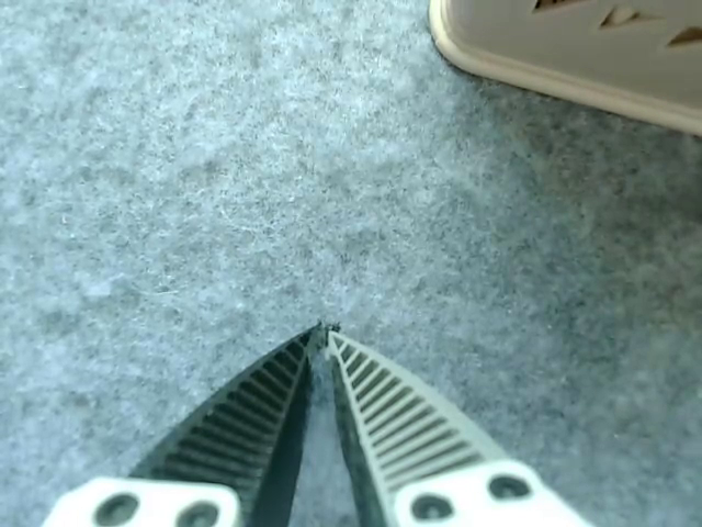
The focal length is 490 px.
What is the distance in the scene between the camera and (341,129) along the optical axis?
14.5 cm

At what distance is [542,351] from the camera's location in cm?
13.4

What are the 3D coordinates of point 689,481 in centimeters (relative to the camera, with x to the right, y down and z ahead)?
(8.8, 5.7, 12.9)

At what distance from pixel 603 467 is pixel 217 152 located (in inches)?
5.40

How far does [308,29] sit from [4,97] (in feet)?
0.316

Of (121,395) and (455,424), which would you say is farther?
(121,395)

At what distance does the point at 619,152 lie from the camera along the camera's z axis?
5.46 inches

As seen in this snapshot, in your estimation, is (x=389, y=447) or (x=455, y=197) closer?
(x=389, y=447)

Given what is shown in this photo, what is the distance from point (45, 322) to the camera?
0.474 feet

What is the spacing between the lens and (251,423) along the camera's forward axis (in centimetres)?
9.4

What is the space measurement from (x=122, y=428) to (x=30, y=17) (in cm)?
13.0

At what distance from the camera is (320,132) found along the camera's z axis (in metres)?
0.145

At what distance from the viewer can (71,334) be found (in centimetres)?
14.4

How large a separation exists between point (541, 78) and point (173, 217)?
112 millimetres

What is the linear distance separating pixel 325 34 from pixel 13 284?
11.8 centimetres

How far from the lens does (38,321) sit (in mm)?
145

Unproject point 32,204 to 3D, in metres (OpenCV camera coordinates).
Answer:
(-0.095, -0.018, 0.148)

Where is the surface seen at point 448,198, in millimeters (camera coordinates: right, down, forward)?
(27, -19, 140)

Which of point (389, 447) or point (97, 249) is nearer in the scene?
point (389, 447)

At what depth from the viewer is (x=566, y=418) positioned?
0.132 m

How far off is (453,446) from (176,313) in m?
0.090
